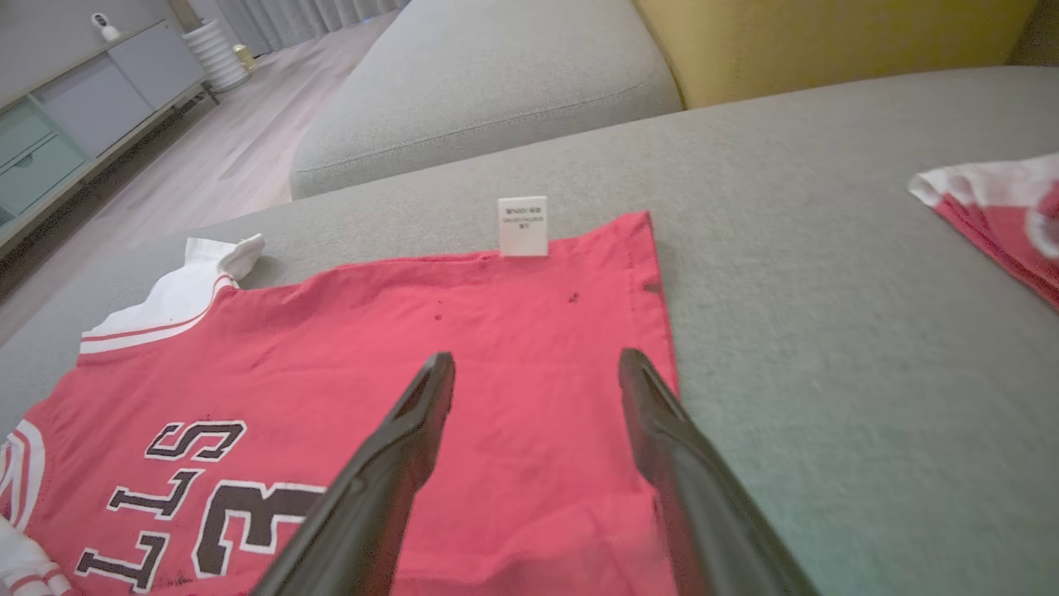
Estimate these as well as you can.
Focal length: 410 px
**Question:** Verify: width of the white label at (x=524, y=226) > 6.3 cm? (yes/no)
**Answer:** No.

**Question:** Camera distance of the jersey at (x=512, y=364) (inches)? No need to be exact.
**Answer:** 7 in.

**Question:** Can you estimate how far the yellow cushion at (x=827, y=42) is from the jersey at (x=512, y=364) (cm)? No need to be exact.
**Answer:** Just about 45 cm.

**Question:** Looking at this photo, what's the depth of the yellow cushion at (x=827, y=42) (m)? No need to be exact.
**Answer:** That's 0.37 m.

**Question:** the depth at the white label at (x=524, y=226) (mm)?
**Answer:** Roughly 223 mm.

